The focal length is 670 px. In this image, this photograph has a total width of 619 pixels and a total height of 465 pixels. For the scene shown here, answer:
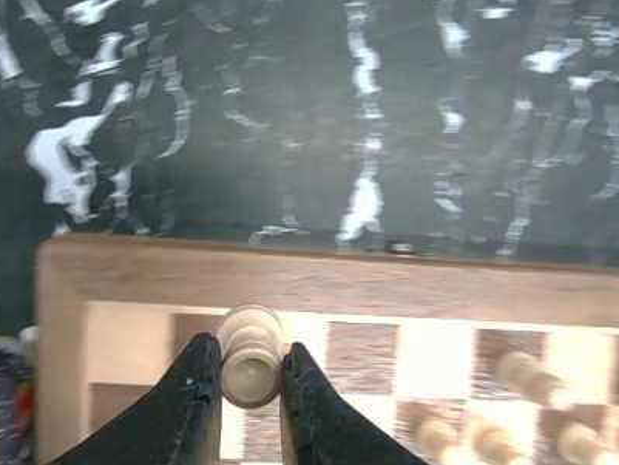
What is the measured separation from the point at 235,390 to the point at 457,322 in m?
0.159

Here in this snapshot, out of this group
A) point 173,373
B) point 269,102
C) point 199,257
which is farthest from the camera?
point 269,102

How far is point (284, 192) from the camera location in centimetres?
28.2

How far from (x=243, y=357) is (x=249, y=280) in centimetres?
12.7

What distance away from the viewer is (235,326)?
149 mm

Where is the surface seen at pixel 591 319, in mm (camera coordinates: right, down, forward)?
(115, 36, 279)

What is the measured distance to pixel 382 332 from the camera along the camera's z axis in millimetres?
268

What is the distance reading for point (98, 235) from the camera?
264mm

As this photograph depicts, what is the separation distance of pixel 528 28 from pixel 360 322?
0.142 meters

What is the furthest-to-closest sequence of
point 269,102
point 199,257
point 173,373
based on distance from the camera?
point 269,102 > point 199,257 > point 173,373

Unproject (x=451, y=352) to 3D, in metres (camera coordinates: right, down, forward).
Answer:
(0.057, 0.049, 0.272)

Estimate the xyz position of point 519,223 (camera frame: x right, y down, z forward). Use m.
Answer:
(0.090, -0.004, 0.297)

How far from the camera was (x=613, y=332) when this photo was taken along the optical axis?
281 millimetres

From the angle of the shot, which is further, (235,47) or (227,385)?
(235,47)

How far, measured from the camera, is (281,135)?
280mm

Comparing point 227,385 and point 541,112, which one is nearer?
point 227,385

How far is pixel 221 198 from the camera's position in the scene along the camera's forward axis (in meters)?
0.279

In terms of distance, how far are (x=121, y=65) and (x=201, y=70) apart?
0.032 metres

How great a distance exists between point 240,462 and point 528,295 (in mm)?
135

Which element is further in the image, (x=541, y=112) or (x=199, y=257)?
(x=541, y=112)

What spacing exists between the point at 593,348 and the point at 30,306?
23.5 centimetres

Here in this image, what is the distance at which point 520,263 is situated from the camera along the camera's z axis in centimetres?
28.6

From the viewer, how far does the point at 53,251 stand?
0.248m
